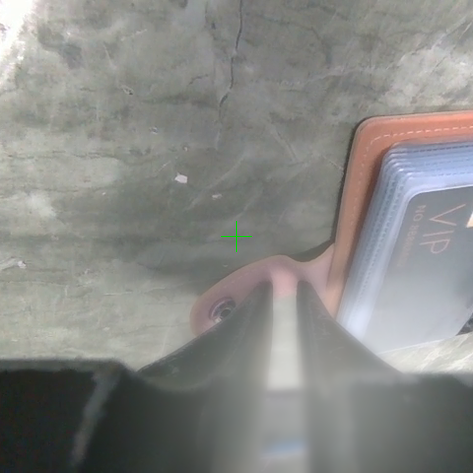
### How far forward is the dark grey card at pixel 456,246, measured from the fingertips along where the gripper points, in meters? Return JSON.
{"result_m": 0.007}

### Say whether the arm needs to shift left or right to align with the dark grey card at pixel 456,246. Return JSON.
{"result": "right"}

